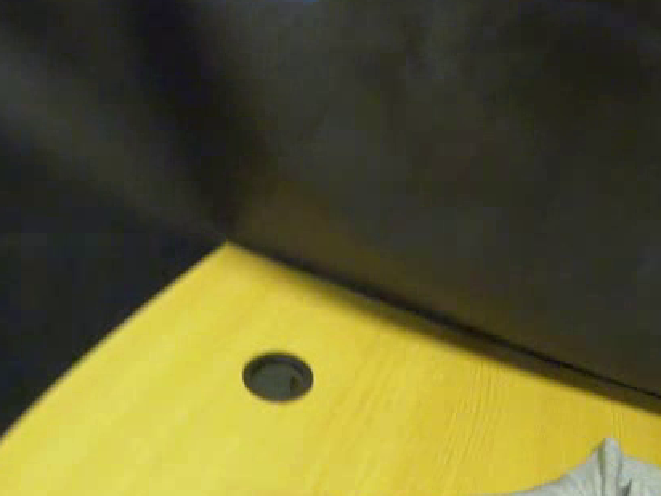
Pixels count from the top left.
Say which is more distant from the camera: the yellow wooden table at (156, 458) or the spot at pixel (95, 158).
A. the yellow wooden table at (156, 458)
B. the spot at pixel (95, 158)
B

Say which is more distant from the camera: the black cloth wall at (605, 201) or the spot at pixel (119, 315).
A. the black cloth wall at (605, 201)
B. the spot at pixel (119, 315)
B

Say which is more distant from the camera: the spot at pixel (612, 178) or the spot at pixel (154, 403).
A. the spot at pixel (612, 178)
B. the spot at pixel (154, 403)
B

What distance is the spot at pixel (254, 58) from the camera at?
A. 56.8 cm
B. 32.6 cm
B

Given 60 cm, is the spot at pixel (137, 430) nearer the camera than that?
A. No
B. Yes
B

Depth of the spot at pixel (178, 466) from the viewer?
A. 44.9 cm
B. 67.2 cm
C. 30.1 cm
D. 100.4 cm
C

